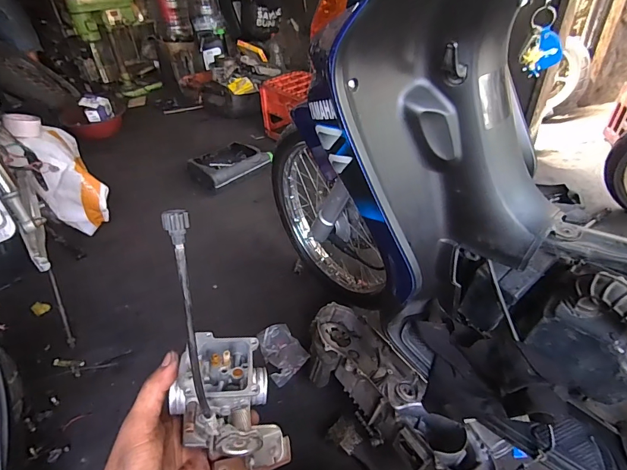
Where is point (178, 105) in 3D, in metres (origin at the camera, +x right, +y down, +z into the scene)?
(-0.784, -0.755, 2.253)

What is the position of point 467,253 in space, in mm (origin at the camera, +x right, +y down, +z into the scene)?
(255, 30, 624)

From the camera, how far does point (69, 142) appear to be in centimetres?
124.7

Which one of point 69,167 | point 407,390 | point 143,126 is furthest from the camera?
point 143,126

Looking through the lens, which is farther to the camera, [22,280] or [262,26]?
[262,26]

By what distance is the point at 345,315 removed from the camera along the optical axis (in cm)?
100.1

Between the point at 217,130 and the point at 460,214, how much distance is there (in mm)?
1659

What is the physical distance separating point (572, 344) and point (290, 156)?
2.409 ft

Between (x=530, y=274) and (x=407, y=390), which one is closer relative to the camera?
(x=530, y=274)

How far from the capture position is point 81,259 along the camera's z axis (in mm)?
1195

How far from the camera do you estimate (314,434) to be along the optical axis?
0.828 meters

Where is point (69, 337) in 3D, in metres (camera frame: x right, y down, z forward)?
(-0.623, 0.261, 1.000)

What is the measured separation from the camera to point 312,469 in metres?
0.792

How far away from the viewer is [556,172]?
1.610 meters

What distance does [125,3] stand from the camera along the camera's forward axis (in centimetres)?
224.0

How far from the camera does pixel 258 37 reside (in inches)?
95.77

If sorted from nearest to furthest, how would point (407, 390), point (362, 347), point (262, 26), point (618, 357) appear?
1. point (618, 357)
2. point (407, 390)
3. point (362, 347)
4. point (262, 26)

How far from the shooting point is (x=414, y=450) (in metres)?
0.716

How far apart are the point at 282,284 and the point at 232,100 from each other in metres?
1.219

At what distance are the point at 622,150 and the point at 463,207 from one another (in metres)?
1.111

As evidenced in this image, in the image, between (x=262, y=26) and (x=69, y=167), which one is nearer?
(x=69, y=167)

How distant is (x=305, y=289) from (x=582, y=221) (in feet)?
3.383

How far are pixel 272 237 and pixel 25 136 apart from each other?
0.747 metres
